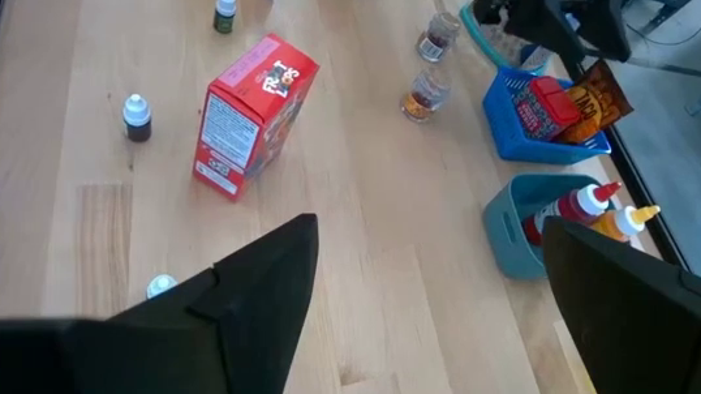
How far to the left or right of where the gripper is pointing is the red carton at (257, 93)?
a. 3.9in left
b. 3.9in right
a
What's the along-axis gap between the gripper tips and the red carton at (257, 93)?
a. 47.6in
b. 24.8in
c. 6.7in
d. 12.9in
c
